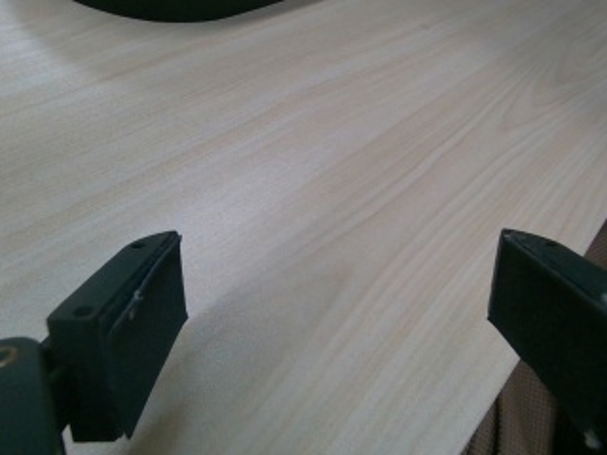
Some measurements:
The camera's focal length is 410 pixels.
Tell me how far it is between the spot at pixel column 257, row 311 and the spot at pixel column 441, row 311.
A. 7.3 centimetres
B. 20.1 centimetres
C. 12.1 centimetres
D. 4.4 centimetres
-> A.
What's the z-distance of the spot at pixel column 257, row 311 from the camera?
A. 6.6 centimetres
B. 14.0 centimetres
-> B.
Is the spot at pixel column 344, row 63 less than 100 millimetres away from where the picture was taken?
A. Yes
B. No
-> B.
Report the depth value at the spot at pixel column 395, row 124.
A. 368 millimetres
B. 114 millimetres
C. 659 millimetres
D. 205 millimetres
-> D.
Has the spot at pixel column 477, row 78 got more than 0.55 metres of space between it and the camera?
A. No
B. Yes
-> A.
